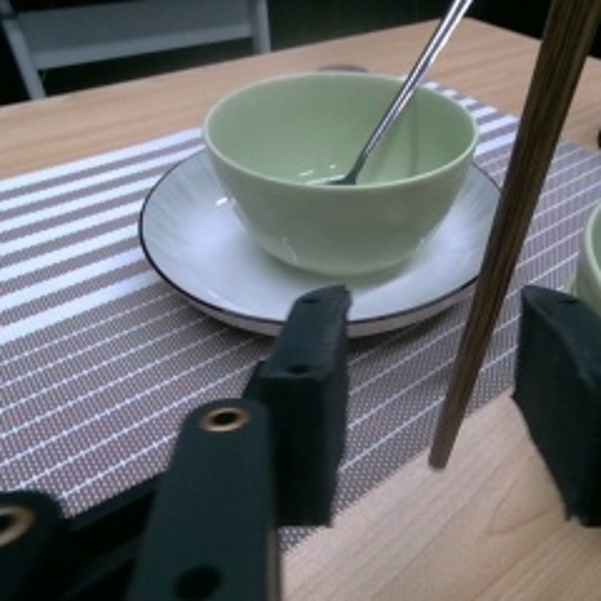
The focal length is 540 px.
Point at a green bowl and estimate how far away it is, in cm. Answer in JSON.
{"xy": [289, 128], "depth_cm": 28.4}
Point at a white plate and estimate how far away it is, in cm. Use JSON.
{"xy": [241, 286], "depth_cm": 25.7}
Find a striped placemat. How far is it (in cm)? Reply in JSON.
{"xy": [36, 356], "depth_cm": 22.7}
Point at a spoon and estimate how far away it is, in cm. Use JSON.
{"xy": [409, 83], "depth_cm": 27.9}
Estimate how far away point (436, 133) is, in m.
0.28
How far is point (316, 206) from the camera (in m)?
0.21
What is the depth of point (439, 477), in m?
0.19
